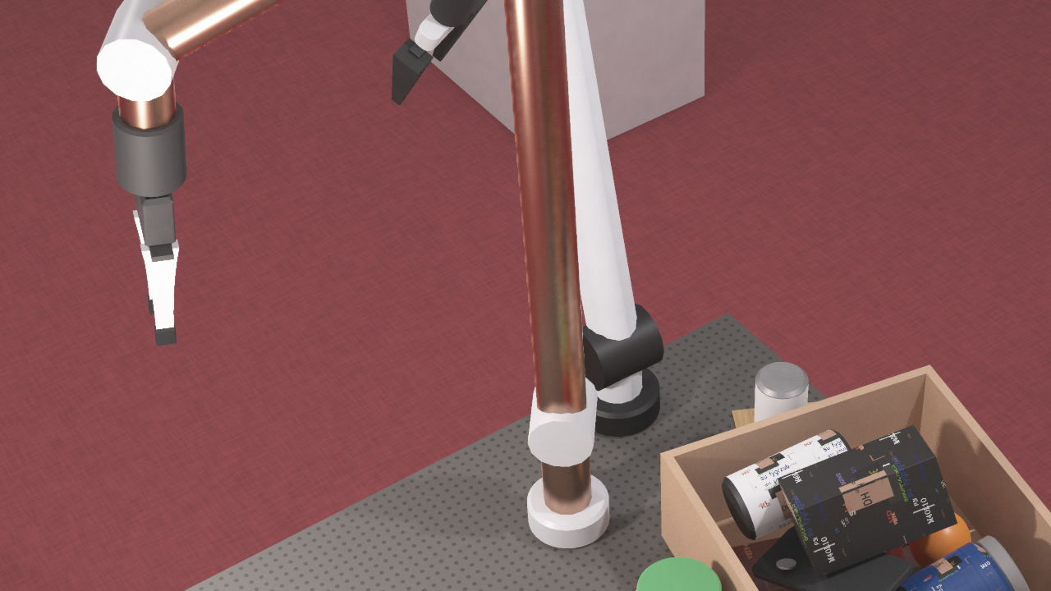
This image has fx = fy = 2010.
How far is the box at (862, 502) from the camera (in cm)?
184.1
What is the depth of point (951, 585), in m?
1.842
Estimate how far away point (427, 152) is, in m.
3.972
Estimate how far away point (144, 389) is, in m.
3.504
